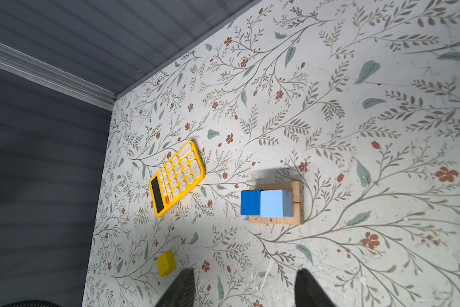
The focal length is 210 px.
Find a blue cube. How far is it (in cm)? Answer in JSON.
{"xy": [251, 202], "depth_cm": 26.7}
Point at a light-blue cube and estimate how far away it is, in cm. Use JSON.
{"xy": [276, 203], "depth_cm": 24.5}
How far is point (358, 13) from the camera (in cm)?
27.9
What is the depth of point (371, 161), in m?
0.24
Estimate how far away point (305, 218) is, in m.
0.27
